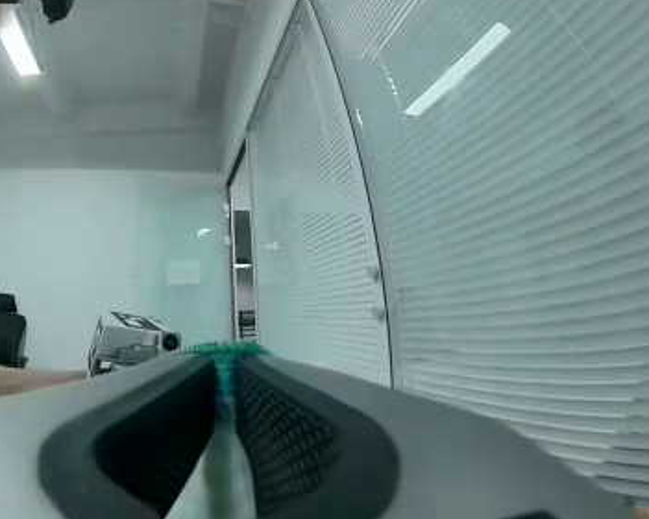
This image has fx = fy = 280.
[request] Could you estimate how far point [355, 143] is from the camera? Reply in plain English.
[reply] About 765 mm.
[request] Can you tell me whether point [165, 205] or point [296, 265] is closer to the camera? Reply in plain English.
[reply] Point [296, 265] is in front.
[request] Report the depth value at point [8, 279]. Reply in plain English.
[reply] It's roughly 1317 mm from the lens.
